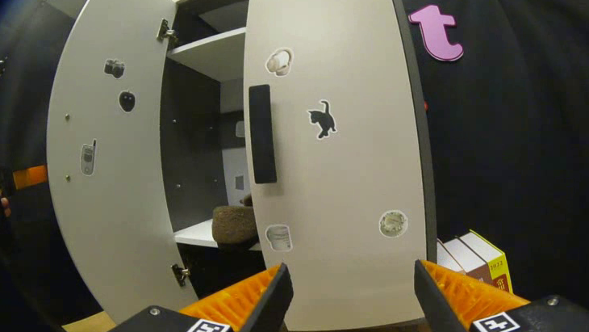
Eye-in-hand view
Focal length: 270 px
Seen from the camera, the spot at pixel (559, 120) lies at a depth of 50.0 centimeters.
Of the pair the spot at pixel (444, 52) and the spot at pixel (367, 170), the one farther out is the spot at pixel (444, 52).
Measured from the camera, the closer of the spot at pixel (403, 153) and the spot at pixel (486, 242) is the spot at pixel (403, 153).
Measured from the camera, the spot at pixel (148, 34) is 41.7 centimeters away.
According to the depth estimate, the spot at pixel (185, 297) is 47.5 centimeters from the camera.
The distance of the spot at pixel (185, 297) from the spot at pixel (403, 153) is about 56.3 centimeters.
